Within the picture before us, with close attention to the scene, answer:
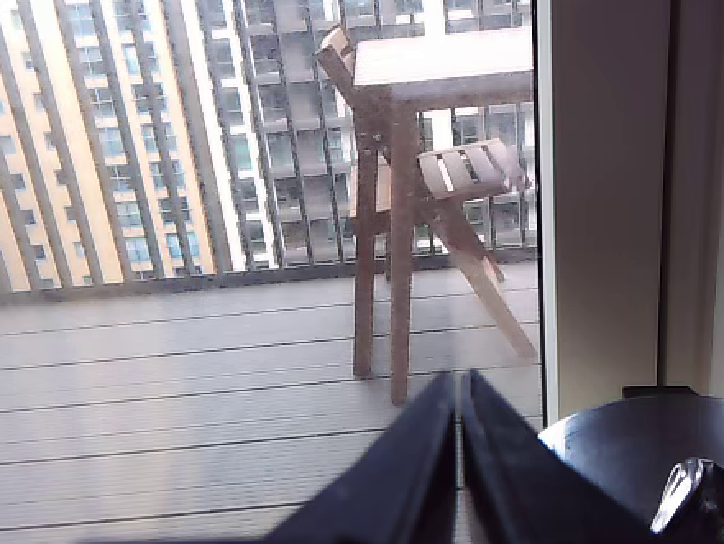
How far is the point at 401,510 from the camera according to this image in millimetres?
87

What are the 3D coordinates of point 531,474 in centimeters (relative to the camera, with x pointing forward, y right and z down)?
(9.2, 2.1, 2.5)

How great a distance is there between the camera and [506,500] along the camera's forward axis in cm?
8.7

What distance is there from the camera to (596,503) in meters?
0.084

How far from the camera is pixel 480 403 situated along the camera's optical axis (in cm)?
11.5

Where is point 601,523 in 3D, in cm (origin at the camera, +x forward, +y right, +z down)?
(8.0, 2.6, 2.7)

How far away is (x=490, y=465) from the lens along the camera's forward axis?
0.097 meters

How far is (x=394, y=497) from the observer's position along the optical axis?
0.090m

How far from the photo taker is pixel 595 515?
0.269 ft

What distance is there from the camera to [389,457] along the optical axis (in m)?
0.099

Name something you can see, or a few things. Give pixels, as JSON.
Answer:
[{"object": "tabletop", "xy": [667, 429]}]
